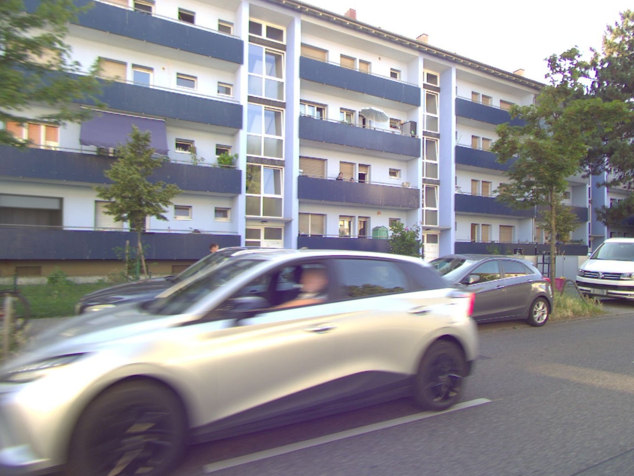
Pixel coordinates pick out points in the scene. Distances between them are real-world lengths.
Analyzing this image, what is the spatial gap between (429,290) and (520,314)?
4871 mm

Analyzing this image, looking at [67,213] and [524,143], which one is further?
[67,213]

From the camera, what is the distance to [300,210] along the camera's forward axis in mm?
20873

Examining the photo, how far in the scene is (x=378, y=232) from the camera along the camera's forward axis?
73.9 ft

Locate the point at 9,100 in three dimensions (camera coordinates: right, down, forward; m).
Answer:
(-3.53, -1.52, 4.95)

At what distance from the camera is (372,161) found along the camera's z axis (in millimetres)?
22939

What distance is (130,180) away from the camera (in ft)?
39.0

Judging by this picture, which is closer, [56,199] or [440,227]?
[56,199]

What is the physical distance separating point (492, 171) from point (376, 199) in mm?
10495

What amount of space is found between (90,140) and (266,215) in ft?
25.8

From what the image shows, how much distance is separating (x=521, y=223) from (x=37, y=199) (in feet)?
90.5

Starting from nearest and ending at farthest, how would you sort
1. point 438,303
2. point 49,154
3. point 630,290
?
point 438,303, point 630,290, point 49,154

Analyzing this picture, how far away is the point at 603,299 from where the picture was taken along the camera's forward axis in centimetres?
1268

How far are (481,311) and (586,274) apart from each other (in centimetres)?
1047

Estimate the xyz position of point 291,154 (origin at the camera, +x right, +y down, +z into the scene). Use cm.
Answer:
(-116, -375, 1959)

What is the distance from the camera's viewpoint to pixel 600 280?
12.0 m

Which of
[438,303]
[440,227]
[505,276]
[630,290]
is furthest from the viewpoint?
[440,227]

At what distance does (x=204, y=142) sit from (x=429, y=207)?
44.3ft

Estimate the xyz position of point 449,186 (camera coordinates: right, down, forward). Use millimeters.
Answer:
(7852, -2923, 24258)

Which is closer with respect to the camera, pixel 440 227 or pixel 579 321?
pixel 579 321

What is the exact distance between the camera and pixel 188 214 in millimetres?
18679

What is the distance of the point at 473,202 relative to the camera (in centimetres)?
2504

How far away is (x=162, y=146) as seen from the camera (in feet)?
52.7
